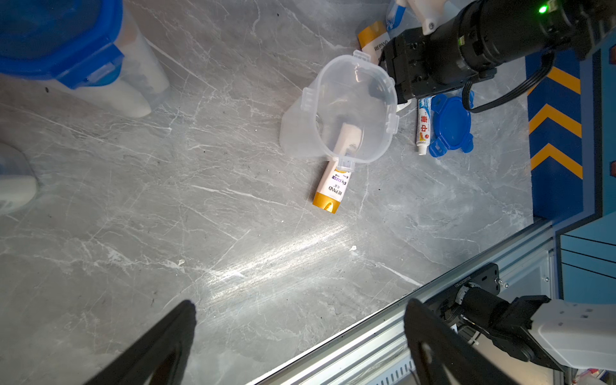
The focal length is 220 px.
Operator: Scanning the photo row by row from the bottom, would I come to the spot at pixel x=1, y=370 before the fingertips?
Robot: yes
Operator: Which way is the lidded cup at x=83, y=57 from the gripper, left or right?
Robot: left
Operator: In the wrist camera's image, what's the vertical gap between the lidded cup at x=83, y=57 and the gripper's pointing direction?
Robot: 9.5 cm up
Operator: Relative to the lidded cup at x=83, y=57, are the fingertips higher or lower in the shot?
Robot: lower
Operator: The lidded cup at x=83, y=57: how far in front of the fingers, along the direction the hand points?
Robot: roughly 6.9 cm
